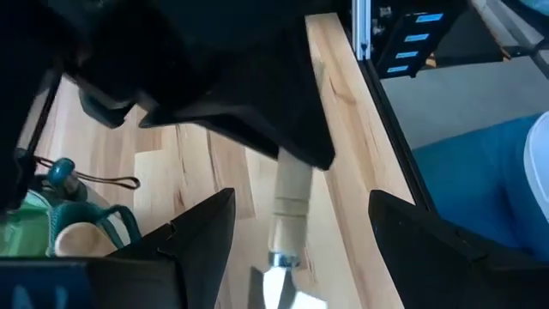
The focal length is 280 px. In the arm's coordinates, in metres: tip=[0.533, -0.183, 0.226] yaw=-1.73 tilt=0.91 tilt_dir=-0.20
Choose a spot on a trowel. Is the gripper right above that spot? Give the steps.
Trowel: at (287, 215)
Where the gripper would land: (296, 221)
Gap right in the picture: about -0.005 m
Gap up in the picture: about 0.003 m
Picture right, in the arm's axes = (cos(yaw), sin(yaw)) = (cos(-1.73), sin(-1.73)) = (-0.159, -0.987)
Picture up, in the arm's axes = (-sin(yaw), cos(yaw)) = (0.987, -0.159)
Move = gap right * picture right + gap up * picture up = -0.005 * (-0.159, -0.987) + 0.003 * (0.987, -0.159) = (0.004, 0.004) m
New position = tip + move = (0.533, -0.183) + (0.004, 0.004) = (0.537, -0.179) m
Distance to move = sqrt(0.004^2 + 0.004^2) = 0.006 m
Lined up (within 0.02 m)? 0.006 < 0.02, so yes
